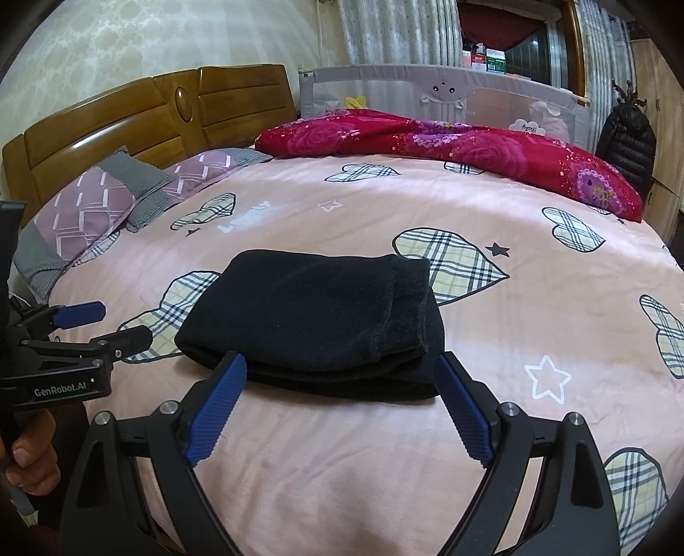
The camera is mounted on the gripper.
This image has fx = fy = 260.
What's the distance to the red floral quilt at (470, 149) from the camera position (centimeters)? Digits only. 68.1
What distance separates the surface at (301, 466) from the camera (centimeters)? Digits only. 16.2
Find the depth of the surface at (239, 119). I need it in centimeters. Digits only. 118.2
Measure the straight-line distance from the red floral quilt at (470, 149) to the surface at (201, 226). I need it in centimeters. Digits only. 79.9
How far is the surface at (280, 99) away from the surface at (388, 71) (centimeters)? Digits only. 72.5
distance camera the surface at (231, 104)
I need it in centimeters. Digits only. 110.3
